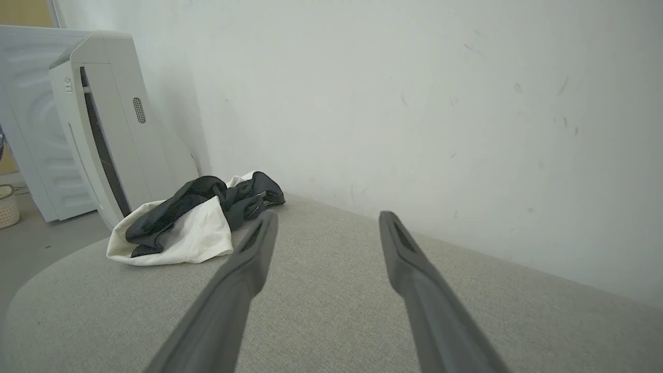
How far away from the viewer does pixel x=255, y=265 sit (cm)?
8 cm
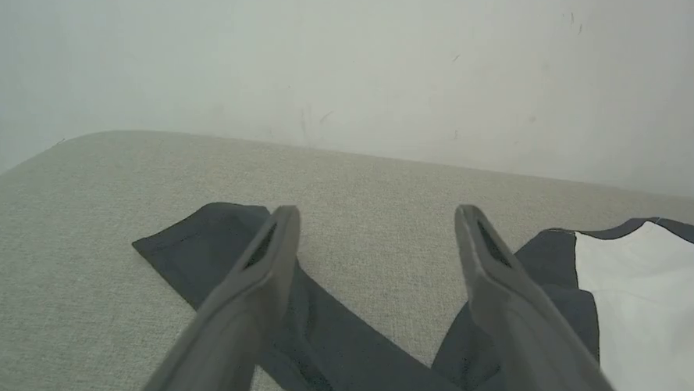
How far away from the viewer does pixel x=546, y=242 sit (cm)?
33 cm
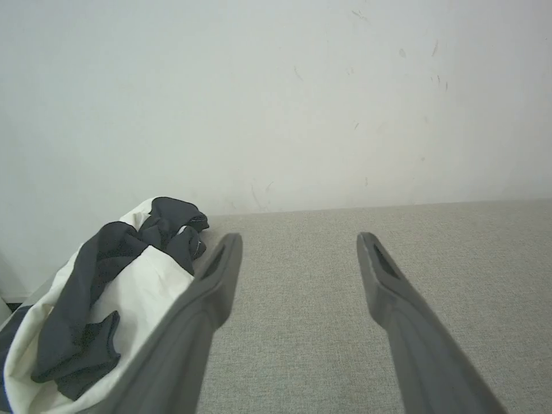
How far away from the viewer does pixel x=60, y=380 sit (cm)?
24 cm
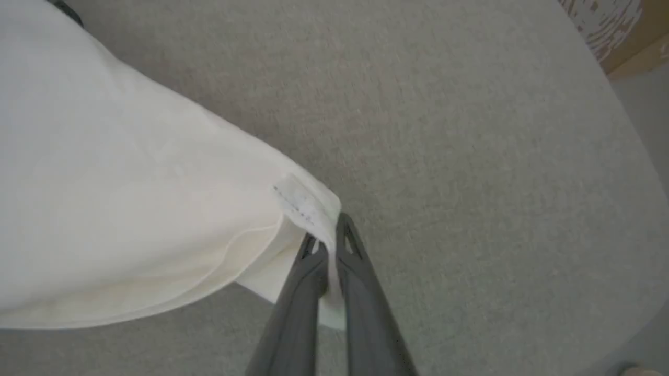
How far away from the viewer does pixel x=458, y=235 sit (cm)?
13 cm
